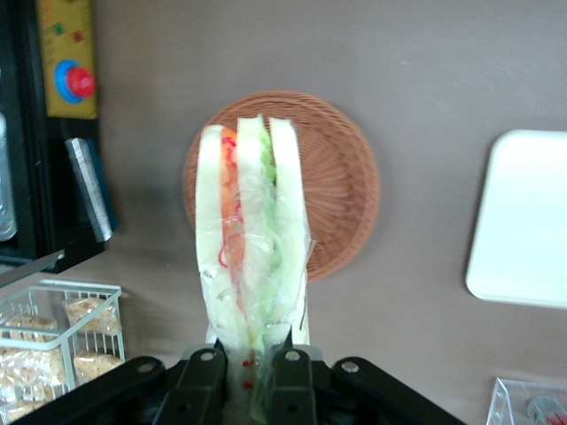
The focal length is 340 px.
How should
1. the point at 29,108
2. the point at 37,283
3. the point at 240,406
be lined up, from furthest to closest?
the point at 37,283, the point at 29,108, the point at 240,406

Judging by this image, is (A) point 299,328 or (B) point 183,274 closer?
(A) point 299,328

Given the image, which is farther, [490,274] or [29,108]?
[490,274]

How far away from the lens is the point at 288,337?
124mm

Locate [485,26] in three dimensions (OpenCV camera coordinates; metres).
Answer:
(0.272, -0.260, 0.465)

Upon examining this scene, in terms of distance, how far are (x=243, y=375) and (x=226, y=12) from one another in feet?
1.76

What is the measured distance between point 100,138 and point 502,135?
25.29 inches

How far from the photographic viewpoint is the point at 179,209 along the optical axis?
23.82 inches

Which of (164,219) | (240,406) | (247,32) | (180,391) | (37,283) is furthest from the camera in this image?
(37,283)

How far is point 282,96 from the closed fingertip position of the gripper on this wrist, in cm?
38.1

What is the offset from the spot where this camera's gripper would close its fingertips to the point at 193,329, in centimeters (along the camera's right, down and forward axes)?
(-16.8, 16.8, 50.5)

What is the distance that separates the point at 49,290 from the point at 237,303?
29.40 inches

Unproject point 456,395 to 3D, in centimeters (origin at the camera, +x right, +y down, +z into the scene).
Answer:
(31.0, 32.4, 62.0)

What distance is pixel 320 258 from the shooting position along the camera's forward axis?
0.54 m

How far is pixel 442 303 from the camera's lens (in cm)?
57.8

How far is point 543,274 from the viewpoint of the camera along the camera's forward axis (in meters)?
0.54

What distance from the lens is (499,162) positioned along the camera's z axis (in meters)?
0.50

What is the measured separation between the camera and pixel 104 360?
662 millimetres

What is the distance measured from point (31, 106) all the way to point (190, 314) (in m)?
0.42

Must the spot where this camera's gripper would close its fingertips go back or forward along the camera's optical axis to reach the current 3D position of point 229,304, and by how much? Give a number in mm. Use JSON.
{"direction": "back", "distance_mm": 44}

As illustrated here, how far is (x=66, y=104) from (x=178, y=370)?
20.39 inches

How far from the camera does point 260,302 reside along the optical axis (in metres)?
0.12

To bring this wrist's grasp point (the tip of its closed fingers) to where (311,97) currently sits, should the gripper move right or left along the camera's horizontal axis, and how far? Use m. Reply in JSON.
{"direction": "right", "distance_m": 0.047}

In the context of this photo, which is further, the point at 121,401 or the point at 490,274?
the point at 490,274

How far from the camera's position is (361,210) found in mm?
502

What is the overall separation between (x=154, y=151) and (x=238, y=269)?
1.716ft

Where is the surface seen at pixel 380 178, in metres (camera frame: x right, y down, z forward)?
(0.148, -0.061, 0.539)
